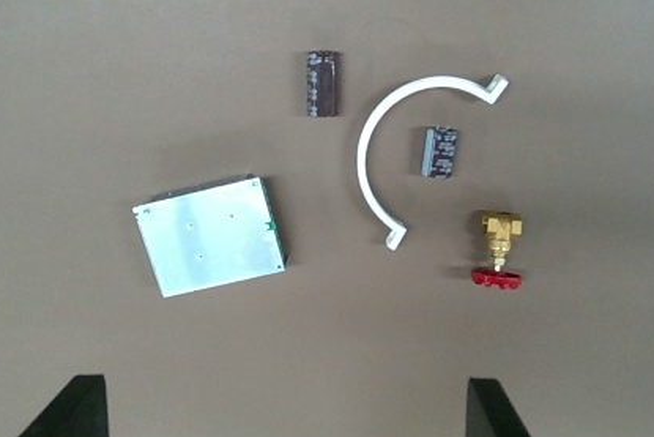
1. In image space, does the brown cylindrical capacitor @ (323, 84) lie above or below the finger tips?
Above.
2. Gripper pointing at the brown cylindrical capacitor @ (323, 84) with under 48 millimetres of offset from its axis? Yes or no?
No.
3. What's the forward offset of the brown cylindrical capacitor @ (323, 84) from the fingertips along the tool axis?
Around 426 millimetres.
